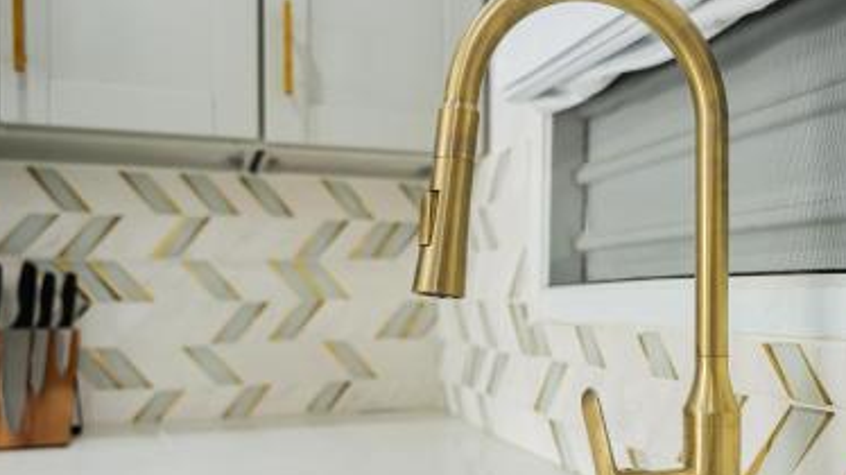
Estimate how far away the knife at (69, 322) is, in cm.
151.5
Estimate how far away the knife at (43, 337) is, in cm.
145.4
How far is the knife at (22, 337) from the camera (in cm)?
141.9
